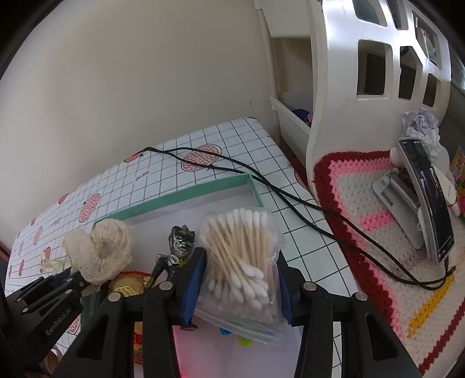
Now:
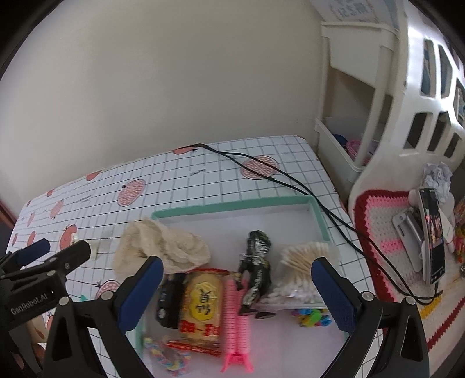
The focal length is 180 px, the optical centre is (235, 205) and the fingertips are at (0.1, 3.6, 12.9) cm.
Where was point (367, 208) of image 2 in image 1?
[333, 177]
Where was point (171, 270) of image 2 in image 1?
[94, 278]
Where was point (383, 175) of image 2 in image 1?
[343, 132]
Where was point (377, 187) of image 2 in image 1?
[341, 150]
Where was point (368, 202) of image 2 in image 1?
[333, 169]
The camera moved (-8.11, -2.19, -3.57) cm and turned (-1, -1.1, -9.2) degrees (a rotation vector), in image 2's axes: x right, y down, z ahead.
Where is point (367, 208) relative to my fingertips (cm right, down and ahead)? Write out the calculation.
Same point in image 1: (333, 177)
Lens distortion: too large to triangulate
Estimated depth ≈ 22.6 cm
Right of the camera ≈ 20.8 cm
Down from the camera ≈ 0.5 cm
From the fingertips = (right, down, depth) − fingertips = (20.8, 0.5, 22.6) − (0.1, 3.6, 12.9) = (20.7, -3.1, 9.7) cm
Would closing now pinch that exact spot? no
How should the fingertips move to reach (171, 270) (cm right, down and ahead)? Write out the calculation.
Same point in image 1: (94, 278)
Lens distortion: too large to triangulate
Estimated depth ≈ 17.0 cm
Right of the camera ≈ -6.7 cm
Down from the camera ≈ 6.8 cm
From the fingertips = (right, down, depth) − fingertips = (-6.7, 6.8, 17.0) − (0.1, 3.6, 12.9) = (-6.8, 3.2, 4.1) cm
Would closing now pinch that exact spot? no
